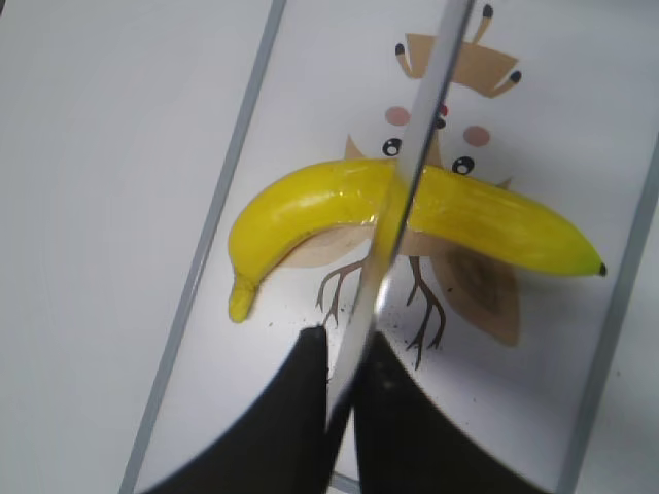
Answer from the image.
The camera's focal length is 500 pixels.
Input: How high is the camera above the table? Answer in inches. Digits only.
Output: 11.1
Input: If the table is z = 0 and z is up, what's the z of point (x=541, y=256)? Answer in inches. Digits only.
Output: 1.3
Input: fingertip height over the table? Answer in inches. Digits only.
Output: 6.3
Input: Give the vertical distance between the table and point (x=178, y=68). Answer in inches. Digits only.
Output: 0.0
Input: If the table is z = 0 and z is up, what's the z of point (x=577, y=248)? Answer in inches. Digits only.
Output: 1.2
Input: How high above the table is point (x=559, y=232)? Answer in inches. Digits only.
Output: 1.3
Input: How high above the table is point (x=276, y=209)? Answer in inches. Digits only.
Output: 1.4
